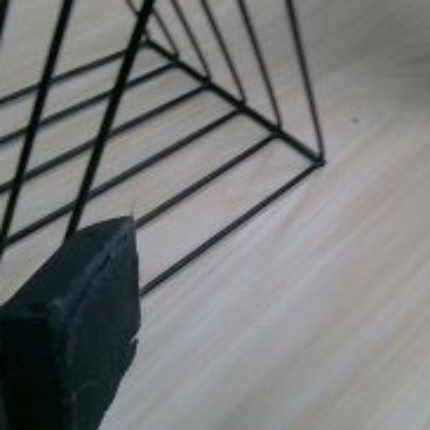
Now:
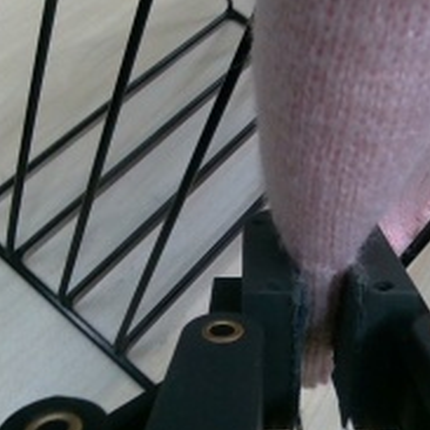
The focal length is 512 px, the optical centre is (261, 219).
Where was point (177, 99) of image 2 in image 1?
[81, 97]
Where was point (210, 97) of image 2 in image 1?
[111, 97]
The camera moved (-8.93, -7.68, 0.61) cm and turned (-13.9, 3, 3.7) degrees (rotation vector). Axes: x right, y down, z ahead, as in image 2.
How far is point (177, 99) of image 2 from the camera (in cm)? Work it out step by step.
In image 1: (81, 97)
Lens distortion: small
Corrected for the turn = (81, 97) rotated by (13.9, -3, -3.7) degrees = (19, -35)
Shift in x = 19 - 177 = -158 px
Pixels from centre = 19 - 261 = -242 px
Depth = (focal length * move right - pixels from centre * move ahead) / shift = (512 * (-8.93) - (-242) * 0.61) / (-158) = (-4572.16 - (-147.62)) / (-158) = -4424.54 / (-158) = 28.0 cm
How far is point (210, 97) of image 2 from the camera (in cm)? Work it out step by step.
In image 1: (111, 97)
Lens distortion: small
Corrected for the turn = (111, 97) rotated by (13.9, -3, -3.7) degrees = (53, -36)
Shift in x = 53 - 210 = -157 px
Pixels from centre = 53 - 261 = -208 px
Depth = (focal length * move right - pixels from centre * move ahead) / shift = (512 * (-8.93) - (-208) * 0.61) / (-157) = (-4572.16 - (-126.88)) / (-157) = -4445.28 / (-157) = 28.3 cm
